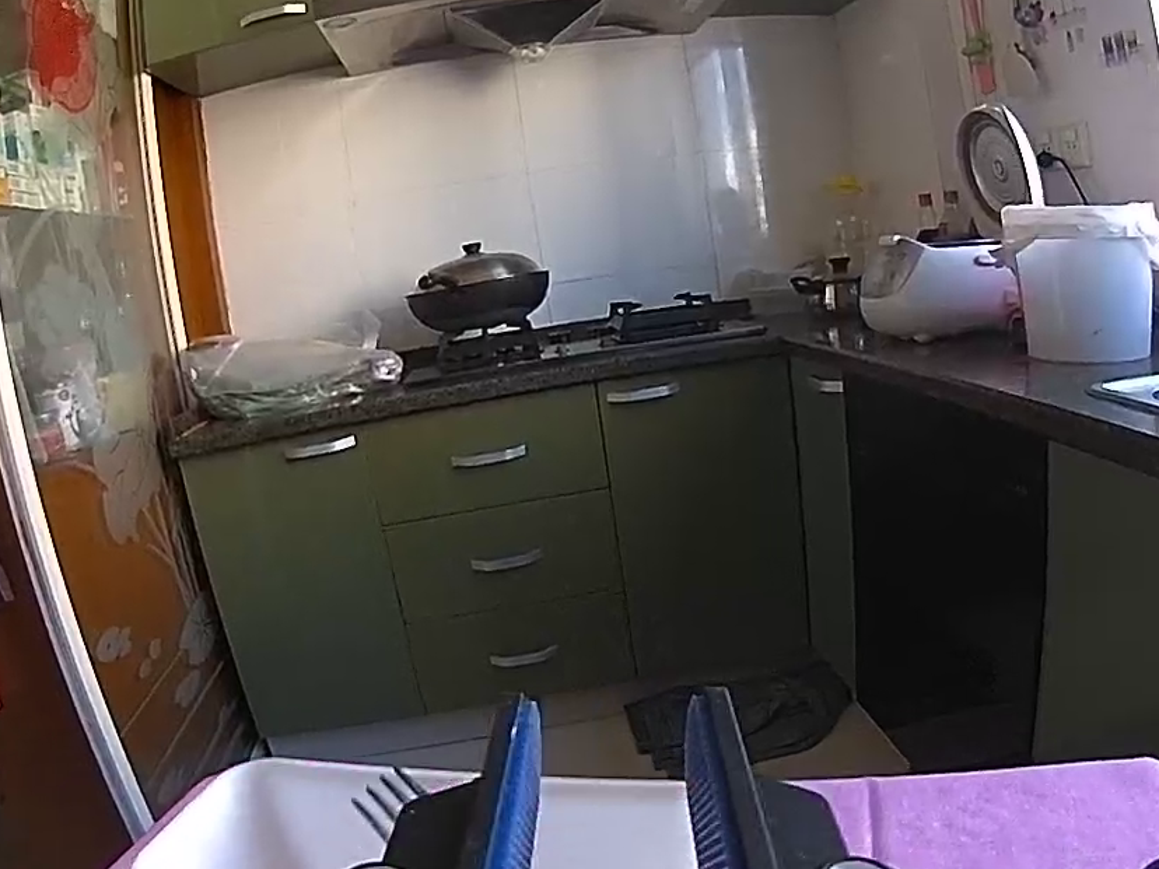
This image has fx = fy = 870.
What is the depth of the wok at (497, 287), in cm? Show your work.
Physical size ≈ 31.1 cm
Edges: (407, 305), (548, 278)
Size in pixels = sqrt((548 - 407)^2 + (305 - 278)^2) = 144 px
Depth = focal length * physical size / size in pixels = 870 * 31.1 / 144 = 187.9 cm
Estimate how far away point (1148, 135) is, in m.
1.159
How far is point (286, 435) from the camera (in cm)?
162.7
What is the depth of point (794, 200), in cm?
216.6
